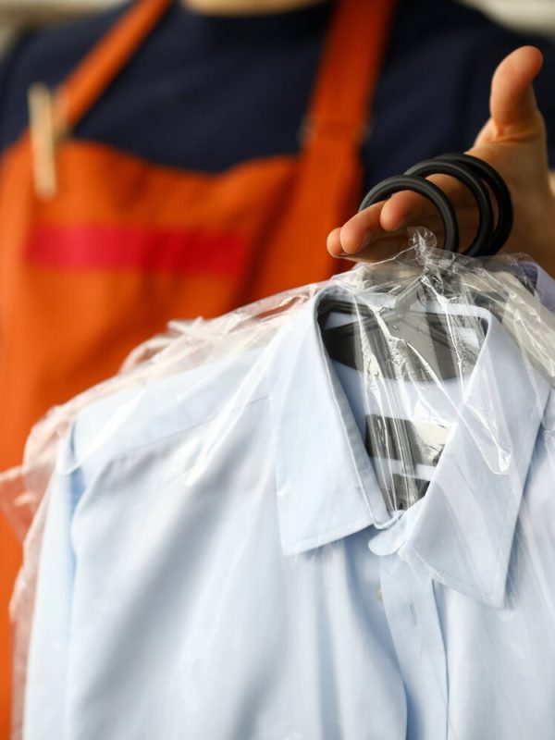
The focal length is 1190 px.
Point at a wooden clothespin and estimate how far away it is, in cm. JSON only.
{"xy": [43, 139], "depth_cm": 71.5}
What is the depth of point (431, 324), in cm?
42.9
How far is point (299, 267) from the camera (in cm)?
65.3
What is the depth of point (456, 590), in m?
0.424
